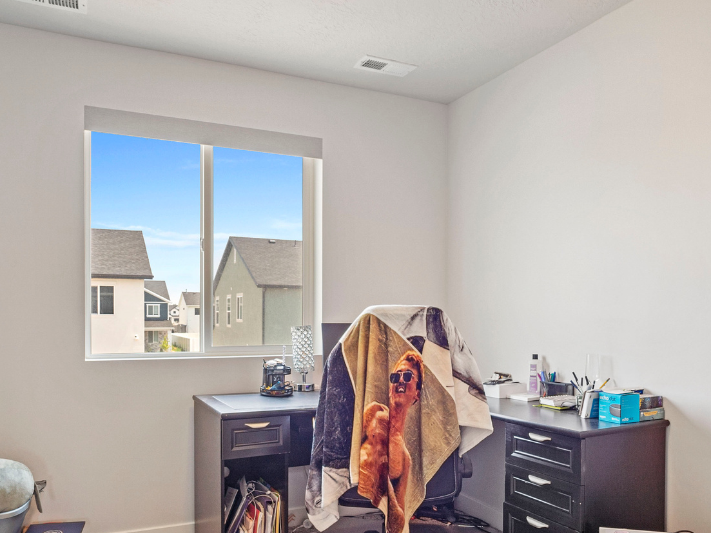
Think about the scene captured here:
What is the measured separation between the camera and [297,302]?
3.81 m

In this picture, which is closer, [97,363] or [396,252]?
[97,363]

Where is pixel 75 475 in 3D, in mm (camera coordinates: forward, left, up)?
(3063, 1394, -1048)

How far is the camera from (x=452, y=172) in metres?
4.17

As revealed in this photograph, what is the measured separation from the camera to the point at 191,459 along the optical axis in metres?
3.33

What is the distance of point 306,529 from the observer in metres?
3.42

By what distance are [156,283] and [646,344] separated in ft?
8.21

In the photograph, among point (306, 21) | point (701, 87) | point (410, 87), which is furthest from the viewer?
point (410, 87)

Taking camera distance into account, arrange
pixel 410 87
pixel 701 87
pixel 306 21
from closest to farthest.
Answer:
pixel 701 87
pixel 306 21
pixel 410 87

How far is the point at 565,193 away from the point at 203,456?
2.26 meters

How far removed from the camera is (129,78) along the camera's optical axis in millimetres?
3366

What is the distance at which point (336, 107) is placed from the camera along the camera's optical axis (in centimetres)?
388

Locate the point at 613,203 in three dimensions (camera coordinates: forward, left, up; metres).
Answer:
(2.93, -1.21, 0.29)

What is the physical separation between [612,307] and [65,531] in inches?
108

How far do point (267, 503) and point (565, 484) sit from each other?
4.27ft

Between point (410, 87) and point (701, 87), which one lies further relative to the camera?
point (410, 87)

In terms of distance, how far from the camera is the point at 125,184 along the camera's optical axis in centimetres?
343

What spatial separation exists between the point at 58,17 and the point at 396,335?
7.15 ft

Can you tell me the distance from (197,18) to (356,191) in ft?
4.34

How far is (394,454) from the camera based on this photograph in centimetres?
240

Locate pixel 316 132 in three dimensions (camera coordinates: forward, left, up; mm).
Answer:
(3810, 228, 780)

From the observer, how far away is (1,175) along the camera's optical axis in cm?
308
